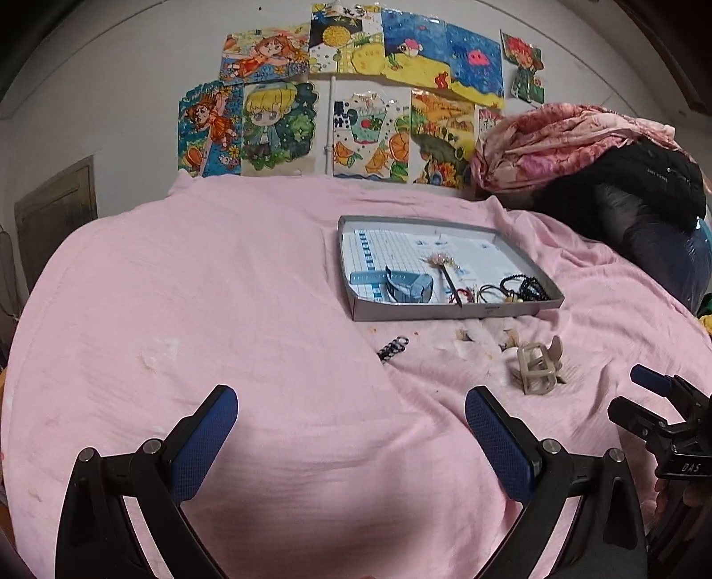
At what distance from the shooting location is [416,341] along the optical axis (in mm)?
297

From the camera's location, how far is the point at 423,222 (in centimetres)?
51.3

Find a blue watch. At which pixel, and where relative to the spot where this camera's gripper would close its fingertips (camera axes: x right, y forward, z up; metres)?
[407,285], offset (0.070, 0.204, 0.066)

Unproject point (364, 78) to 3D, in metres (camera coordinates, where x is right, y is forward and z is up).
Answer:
(0.045, 0.677, 0.784)

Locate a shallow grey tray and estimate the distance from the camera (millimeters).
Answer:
(450, 312), 328 millimeters

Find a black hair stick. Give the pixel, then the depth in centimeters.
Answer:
(448, 279), 37.9 centimeters

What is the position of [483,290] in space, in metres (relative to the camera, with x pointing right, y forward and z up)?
(0.204, 0.388, 0.032)

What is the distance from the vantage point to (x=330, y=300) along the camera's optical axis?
0.982 ft

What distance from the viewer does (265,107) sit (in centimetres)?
69.5

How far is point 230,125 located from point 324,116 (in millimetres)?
321

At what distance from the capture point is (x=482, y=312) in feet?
1.098

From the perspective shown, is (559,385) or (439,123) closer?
(559,385)

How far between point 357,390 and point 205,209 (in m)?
0.304

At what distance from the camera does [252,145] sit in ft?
2.480

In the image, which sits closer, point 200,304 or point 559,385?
point 200,304

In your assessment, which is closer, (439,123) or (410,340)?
(410,340)

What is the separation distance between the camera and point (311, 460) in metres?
0.145

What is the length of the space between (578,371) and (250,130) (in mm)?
1030

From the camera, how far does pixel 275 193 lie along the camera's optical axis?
1.714ft

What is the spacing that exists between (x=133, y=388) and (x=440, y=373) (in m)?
0.251
